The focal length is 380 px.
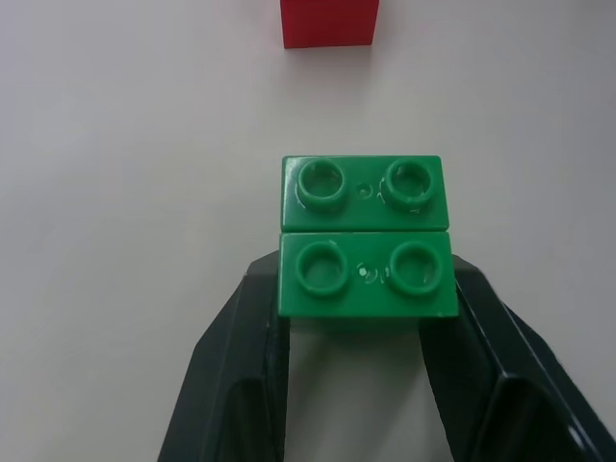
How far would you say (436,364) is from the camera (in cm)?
8.3

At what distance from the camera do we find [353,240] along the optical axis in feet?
0.24

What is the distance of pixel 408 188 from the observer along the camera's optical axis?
7.9cm

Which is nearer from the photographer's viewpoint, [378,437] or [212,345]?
[212,345]

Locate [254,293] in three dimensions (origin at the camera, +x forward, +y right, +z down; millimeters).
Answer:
(75, -11, 12)

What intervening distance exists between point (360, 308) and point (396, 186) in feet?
0.09

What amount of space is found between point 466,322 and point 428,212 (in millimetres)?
22

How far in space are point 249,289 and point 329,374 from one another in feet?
0.12

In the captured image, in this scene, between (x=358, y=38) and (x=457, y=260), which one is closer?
(x=457, y=260)

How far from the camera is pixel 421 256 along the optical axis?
2.85 inches

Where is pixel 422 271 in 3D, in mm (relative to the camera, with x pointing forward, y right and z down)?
(72, 22, 8)

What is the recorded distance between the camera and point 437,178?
7.7 centimetres

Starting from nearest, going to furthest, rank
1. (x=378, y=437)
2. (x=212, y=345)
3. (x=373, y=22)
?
(x=212, y=345) → (x=378, y=437) → (x=373, y=22)

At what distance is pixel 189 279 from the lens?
0.10m

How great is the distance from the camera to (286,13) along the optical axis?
126mm

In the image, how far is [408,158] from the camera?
0.253ft

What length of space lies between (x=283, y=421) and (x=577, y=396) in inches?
2.01

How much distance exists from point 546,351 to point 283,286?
4.6cm

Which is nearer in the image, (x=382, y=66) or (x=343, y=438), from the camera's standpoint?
(x=343, y=438)

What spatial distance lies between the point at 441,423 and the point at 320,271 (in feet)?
0.17

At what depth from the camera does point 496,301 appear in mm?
71

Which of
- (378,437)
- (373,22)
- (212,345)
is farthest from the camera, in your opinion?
(373,22)

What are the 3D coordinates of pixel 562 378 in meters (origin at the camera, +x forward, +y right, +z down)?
(0.061, 0.041, 0.024)
